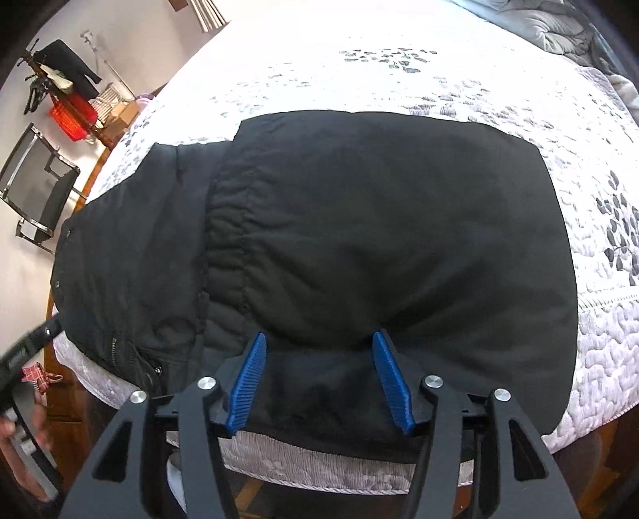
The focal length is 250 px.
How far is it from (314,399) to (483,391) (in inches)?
3.42

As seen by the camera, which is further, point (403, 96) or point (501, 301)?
point (403, 96)

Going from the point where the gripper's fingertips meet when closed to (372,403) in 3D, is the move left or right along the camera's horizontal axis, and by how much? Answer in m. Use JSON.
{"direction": "right", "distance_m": 0.024}

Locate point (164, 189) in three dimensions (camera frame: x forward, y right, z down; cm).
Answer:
(17.3, -13.4, -7.1)

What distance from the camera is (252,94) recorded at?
10.74 inches

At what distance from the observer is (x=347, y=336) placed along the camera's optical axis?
0.12 metres

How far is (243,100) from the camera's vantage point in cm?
27.1

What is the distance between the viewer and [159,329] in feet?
0.47

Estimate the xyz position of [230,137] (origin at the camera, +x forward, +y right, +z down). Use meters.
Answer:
(0.240, -0.103, -0.154)

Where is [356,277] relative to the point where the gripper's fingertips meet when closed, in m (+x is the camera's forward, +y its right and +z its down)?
(-0.007, 0.017, -0.033)

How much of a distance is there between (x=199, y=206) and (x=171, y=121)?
0.34 metres

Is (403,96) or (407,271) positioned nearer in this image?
(407,271)

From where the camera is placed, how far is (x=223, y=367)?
84 mm

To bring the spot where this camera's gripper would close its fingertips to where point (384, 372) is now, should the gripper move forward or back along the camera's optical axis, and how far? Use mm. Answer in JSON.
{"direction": "back", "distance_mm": 37}

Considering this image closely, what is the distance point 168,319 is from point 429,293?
162 mm

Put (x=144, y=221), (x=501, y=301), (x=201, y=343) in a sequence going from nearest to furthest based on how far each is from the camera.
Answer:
(x=501, y=301) < (x=201, y=343) < (x=144, y=221)

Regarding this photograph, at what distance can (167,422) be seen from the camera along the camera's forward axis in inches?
2.26

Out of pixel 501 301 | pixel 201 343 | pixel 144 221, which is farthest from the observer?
pixel 144 221

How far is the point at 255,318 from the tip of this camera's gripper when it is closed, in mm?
38

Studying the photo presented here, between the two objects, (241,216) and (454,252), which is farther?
(241,216)

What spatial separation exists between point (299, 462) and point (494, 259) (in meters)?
0.16

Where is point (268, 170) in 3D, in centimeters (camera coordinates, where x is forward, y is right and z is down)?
(14.3, -3.2, -6.4)

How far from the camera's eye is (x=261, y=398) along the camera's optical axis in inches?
4.63

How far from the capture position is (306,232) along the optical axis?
13.0 centimetres

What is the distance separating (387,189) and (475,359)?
0.10 metres

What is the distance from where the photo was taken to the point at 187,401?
0.200 ft

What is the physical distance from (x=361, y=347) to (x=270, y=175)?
0.11 metres
